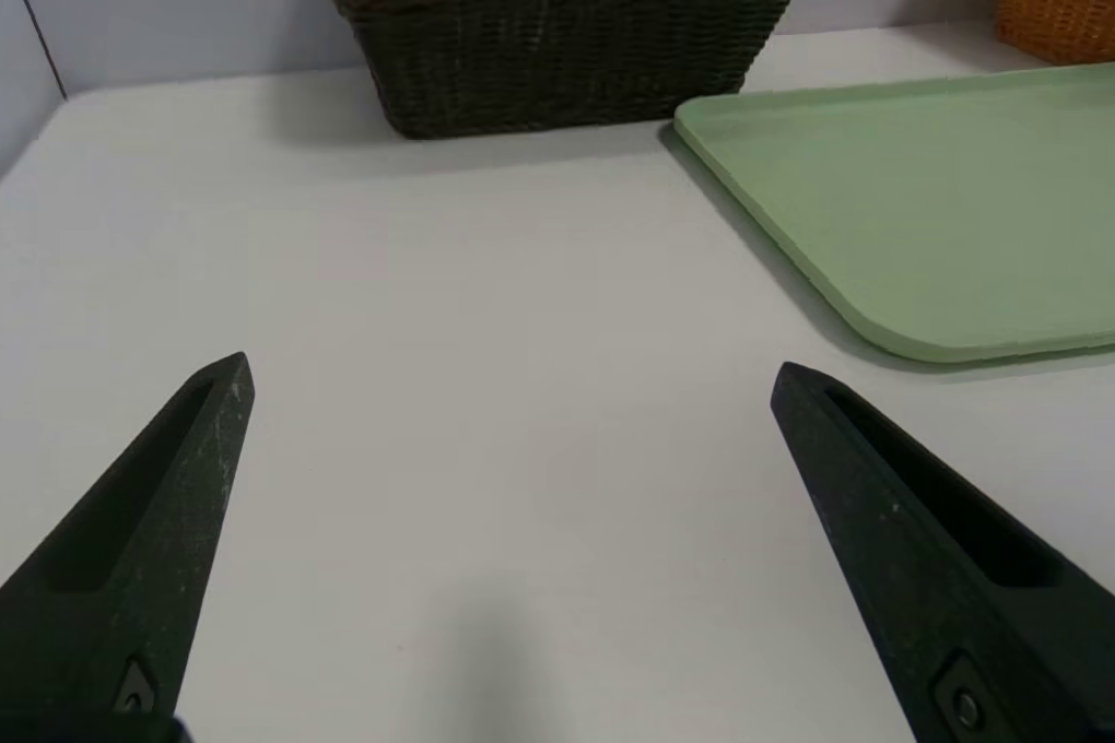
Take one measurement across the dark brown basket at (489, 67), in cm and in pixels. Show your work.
True span ≈ 24.0 cm
Opposite edges: (371, 69), (747, 69)
Span in the image = 747 - 371 = 376 px
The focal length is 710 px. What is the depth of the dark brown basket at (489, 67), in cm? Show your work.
Depth = focal length × true span / span in the image = 710 × 24.0 / 376 = 45.3 cm
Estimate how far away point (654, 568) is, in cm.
21.7
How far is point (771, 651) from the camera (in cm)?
19.5
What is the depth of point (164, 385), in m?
0.291
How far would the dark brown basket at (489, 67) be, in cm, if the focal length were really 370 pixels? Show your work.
Depth = focal length × true span / span in the image = 370 × 24.0 / 376 = 23.6 cm
